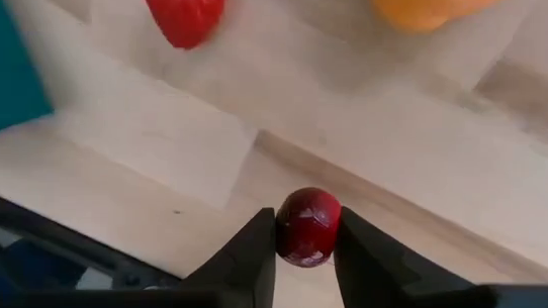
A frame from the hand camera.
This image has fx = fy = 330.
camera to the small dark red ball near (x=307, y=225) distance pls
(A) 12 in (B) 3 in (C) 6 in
B
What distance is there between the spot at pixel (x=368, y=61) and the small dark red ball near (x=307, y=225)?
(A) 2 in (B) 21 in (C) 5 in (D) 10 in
A
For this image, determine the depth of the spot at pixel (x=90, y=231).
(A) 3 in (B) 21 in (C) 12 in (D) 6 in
D
